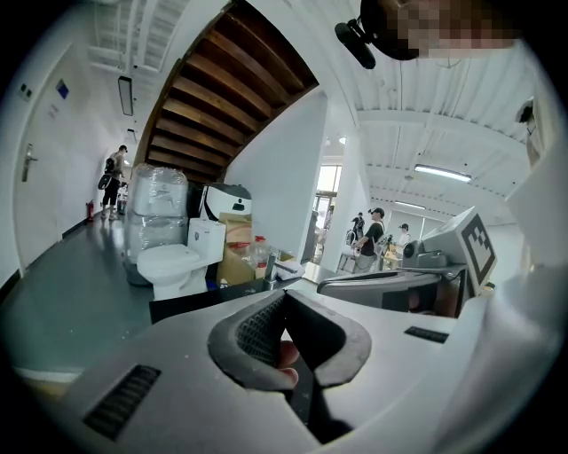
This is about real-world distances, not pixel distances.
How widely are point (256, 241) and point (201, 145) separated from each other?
1.62m

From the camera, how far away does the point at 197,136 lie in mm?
1410

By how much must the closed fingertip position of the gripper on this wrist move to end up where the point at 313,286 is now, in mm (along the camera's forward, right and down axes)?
(573, 153, 282)

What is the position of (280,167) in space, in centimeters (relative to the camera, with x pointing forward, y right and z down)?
(150.0, -3.9, -68.7)

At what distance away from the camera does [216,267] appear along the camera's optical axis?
1.24m

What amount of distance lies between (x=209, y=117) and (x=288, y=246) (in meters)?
1.85

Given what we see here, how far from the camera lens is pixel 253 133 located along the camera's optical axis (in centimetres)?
167.7

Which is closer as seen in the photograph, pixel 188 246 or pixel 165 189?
pixel 165 189

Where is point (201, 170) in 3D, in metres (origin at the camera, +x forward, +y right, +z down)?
(1.956, -1.400, -0.924)

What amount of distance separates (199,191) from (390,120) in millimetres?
2708

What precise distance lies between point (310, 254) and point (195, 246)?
1.57m

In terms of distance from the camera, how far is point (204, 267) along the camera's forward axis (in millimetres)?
1123

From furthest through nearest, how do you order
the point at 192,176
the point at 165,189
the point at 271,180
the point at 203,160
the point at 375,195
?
the point at 375,195 → the point at 192,176 → the point at 203,160 → the point at 271,180 → the point at 165,189

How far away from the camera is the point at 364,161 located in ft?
9.33

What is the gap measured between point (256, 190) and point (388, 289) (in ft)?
5.67

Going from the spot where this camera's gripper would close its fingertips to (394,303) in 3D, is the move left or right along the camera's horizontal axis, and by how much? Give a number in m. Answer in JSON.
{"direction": "right", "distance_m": 0.080}

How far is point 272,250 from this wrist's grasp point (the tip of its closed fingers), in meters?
0.52

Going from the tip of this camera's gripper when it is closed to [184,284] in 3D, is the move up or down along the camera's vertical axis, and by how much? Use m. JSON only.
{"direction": "down", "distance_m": 0.426}

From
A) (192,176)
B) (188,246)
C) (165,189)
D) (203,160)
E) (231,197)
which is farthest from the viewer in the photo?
(192,176)

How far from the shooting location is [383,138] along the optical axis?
190.1 cm

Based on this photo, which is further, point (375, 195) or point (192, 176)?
point (375, 195)

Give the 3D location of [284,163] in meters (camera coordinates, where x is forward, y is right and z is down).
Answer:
(1.476, 0.003, -0.721)

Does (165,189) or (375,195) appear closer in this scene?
(165,189)

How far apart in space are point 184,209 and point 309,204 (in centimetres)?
124.9

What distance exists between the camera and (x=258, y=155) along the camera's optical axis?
1.68 meters

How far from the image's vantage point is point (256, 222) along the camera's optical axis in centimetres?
165.3

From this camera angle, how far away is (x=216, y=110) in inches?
46.14
